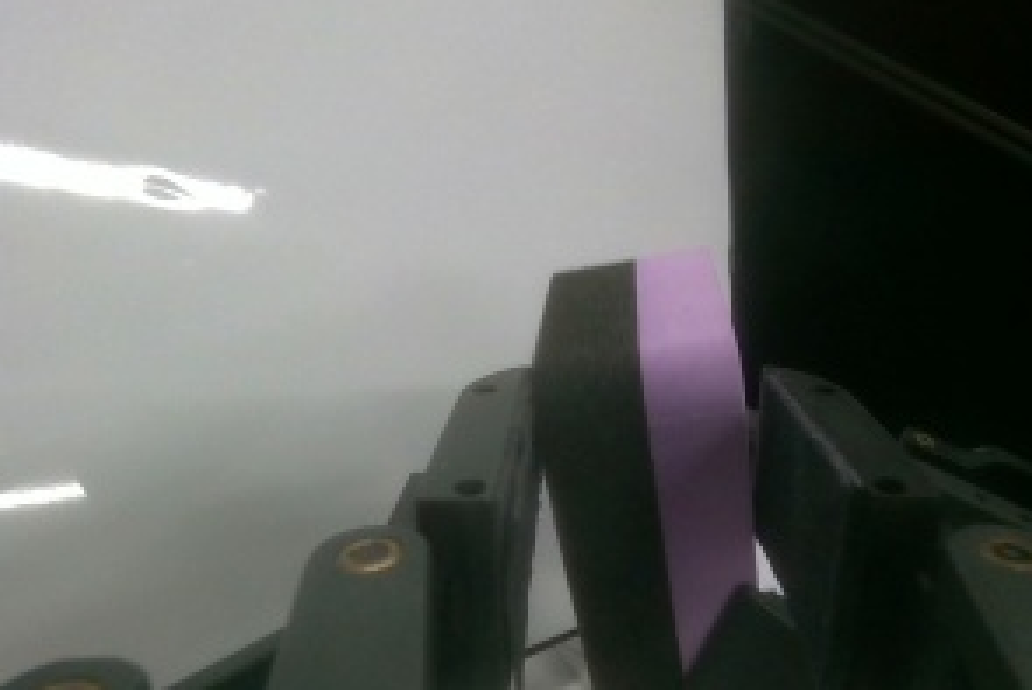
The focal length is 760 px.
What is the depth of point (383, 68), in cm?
20.0
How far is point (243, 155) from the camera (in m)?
0.17
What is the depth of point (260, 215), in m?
0.17
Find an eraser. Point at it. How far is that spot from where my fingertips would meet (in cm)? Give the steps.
Where the fingertips would meet: at (638, 436), depth ≈ 11.4 cm
Eraser: at (655, 492), depth ≈ 11.2 cm
Ahead = object depth - fingertip depth = 11.2 - 11.4 = -0.2 cm
Right of the fingertips ≈ 0.2 cm
Down from the fingertips ≈ 0.8 cm
Total distance = √(ahead² + right² + down²) = √((-0.2)² + 0.2² + 0.8²) = 0.8 cm
